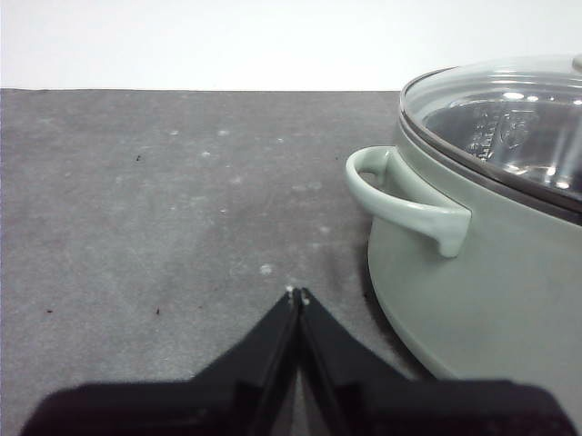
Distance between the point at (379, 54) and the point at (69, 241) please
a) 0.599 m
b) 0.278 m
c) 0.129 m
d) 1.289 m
a)
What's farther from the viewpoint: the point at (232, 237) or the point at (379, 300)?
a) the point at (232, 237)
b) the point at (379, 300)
a)
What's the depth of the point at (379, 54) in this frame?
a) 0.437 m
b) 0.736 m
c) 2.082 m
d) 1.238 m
b)
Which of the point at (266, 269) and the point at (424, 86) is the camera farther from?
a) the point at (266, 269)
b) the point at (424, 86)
a)
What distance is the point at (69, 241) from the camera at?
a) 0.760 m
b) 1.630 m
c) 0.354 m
c)
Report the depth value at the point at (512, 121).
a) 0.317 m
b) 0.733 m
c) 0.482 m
a)
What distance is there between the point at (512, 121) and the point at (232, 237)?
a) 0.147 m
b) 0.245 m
b)
